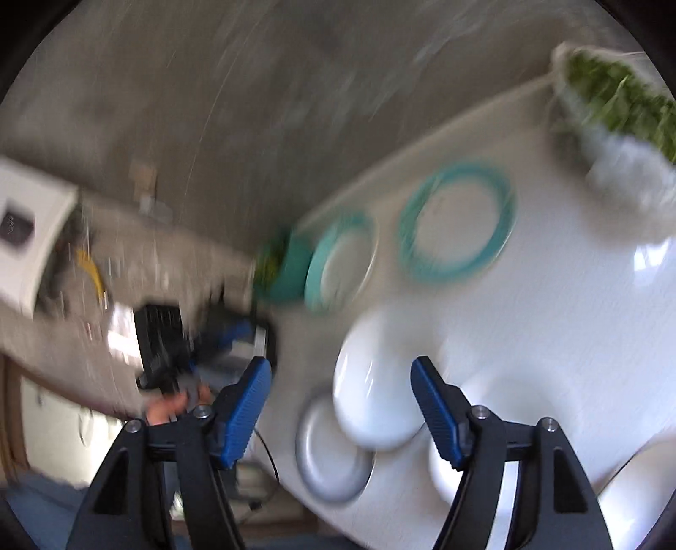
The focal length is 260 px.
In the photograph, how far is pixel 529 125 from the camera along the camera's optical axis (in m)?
0.235

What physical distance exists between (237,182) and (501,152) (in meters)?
0.561

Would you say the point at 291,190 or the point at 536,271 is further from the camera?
the point at 291,190

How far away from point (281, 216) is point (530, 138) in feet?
1.938

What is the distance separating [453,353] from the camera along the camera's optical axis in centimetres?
26.4

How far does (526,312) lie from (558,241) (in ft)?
0.279

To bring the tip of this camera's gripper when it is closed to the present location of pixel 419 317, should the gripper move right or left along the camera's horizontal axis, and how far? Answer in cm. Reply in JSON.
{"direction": "right", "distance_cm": 10.1}

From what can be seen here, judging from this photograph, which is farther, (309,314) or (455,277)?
(309,314)

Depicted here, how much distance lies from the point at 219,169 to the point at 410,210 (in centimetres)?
44.8

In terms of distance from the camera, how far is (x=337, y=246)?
53.9 cm

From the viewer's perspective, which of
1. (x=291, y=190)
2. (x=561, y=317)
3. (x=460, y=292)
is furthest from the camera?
(x=291, y=190)

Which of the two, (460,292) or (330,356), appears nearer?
(460,292)

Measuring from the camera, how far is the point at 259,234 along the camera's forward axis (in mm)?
736

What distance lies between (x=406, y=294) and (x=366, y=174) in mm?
282

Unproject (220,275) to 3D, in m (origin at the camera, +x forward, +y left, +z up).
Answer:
(0.785, 0.385, 0.061)

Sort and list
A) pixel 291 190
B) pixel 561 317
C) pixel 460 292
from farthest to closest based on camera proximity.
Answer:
pixel 291 190, pixel 460 292, pixel 561 317

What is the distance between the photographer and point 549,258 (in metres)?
0.202

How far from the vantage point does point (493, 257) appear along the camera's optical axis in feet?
0.853

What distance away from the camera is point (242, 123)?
0.404m

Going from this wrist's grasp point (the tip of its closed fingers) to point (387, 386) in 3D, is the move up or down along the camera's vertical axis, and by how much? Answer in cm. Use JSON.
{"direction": "down", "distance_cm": 8.3}

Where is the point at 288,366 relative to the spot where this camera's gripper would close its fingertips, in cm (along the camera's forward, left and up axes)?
(40.5, 10.9, -11.8)

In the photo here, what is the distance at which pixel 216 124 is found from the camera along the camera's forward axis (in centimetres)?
40.3

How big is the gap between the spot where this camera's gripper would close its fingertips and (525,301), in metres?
0.209

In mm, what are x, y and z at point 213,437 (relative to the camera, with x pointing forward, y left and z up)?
(65, 39, -44)

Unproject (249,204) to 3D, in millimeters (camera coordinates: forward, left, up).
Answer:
(622, 232, 233)

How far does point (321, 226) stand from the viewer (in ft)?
1.996

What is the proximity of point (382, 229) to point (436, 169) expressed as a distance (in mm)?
144
